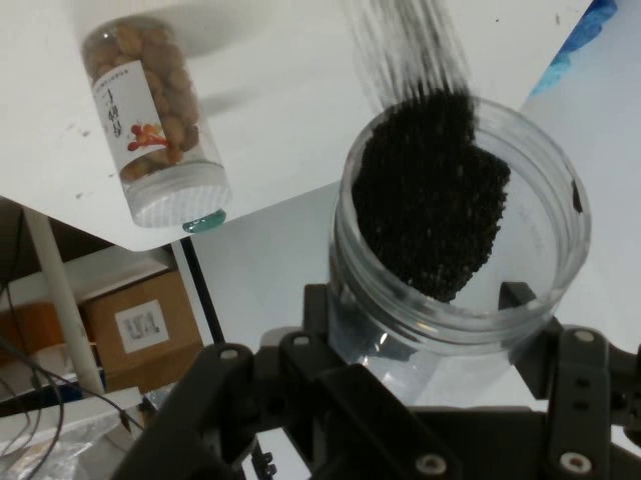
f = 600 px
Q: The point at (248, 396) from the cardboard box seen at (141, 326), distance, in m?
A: 1.357 metres
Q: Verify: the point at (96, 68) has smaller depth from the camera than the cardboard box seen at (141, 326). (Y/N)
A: Y
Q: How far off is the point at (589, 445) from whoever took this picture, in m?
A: 0.101 metres
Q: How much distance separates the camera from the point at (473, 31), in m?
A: 0.584 metres
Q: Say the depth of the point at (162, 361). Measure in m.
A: 1.413 metres
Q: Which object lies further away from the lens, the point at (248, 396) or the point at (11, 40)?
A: the point at (11, 40)
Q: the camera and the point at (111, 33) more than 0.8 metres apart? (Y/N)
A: N
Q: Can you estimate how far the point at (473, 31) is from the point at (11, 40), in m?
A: 0.404 metres
